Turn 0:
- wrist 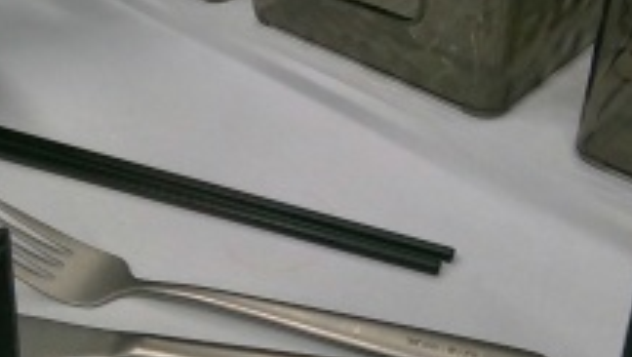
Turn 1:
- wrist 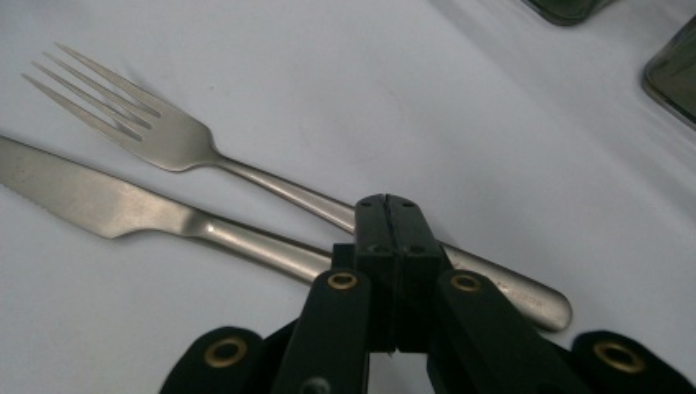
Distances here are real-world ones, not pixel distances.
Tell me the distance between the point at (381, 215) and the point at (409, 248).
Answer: 17mm.
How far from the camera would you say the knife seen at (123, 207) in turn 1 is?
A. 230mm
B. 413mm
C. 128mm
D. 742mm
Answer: C.
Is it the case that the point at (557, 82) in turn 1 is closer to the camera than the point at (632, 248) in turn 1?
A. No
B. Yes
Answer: A.
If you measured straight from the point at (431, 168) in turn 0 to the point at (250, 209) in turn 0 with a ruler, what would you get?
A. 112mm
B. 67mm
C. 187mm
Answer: B.
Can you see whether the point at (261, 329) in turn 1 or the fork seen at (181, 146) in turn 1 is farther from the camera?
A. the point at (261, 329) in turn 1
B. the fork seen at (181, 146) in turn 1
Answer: B.
